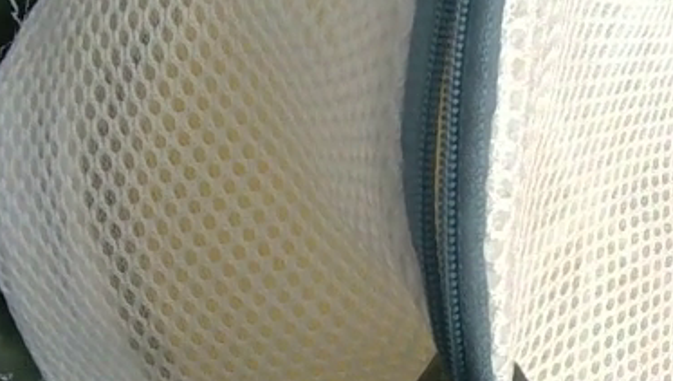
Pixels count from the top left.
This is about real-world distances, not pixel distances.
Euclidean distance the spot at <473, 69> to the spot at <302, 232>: 5.2 cm
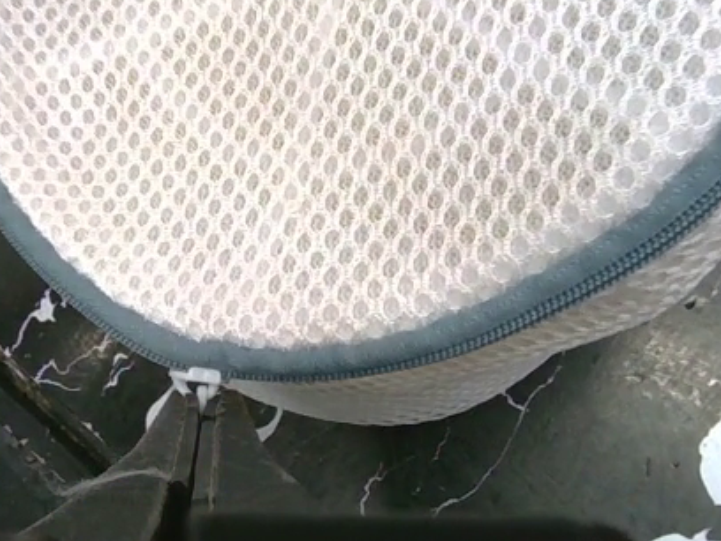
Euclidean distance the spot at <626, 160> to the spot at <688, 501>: 13.6 cm
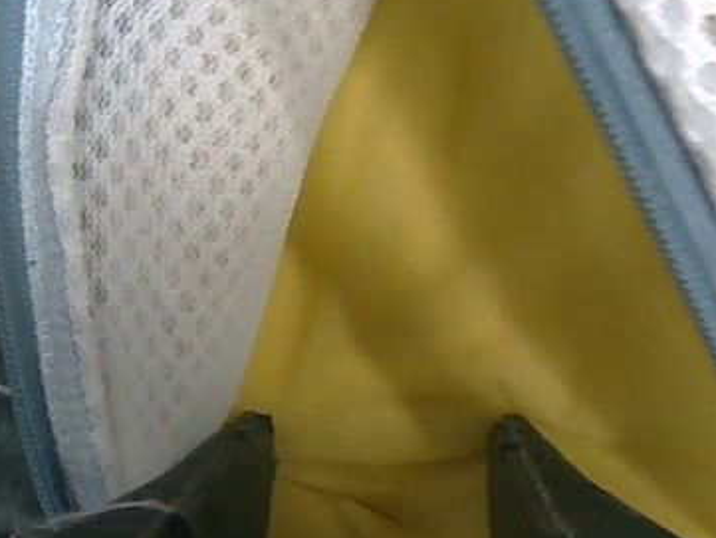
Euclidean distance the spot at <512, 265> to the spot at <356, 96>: 3.5 cm
